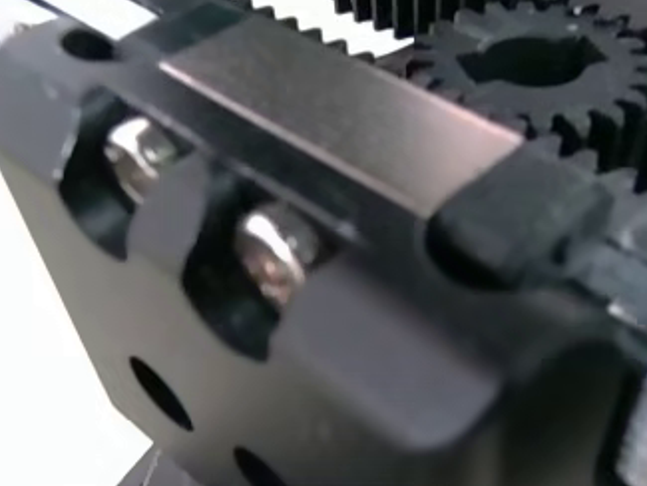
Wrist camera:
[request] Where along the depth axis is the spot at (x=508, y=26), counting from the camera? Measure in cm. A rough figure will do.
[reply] Roughly 6 centimetres.
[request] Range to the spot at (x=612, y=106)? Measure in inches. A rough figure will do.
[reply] Roughly 2 inches.
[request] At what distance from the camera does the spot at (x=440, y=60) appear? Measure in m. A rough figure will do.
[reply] Roughly 0.06 metres.
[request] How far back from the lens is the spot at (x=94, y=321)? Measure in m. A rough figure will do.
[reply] Roughly 0.06 metres.
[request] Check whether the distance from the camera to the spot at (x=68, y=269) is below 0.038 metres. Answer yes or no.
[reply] No.
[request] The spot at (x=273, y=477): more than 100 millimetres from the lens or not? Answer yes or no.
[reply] No.
